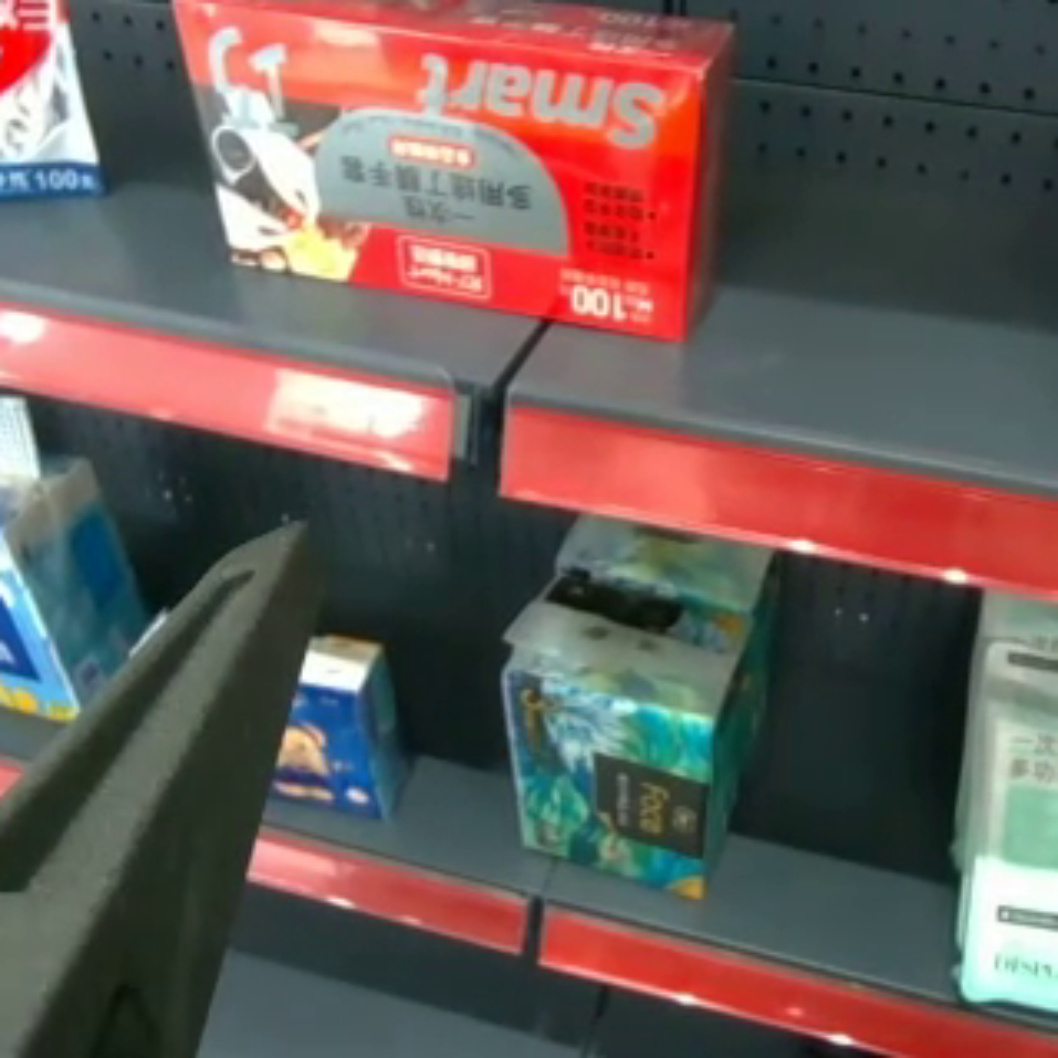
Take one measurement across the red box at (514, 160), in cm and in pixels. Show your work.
Real size ≈ 22.9 cm
Opposite edges: (203, 126), (714, 183)
Apparent size = sqrt((714 - 203)^2 + (183 - 126)^2) = 514 px
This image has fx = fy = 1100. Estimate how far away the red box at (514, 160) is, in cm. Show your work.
Distance = focal length * real size / apparent size = 1100 * 22.9 / 514 = 49.0 cm
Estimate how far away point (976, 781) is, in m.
0.696
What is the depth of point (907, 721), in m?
0.806
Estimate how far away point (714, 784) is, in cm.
64.4
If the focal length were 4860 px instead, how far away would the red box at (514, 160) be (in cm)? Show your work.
Distance = focal length * real size / apparent size = 4860 * 22.9 / 514 = 216.5 cm
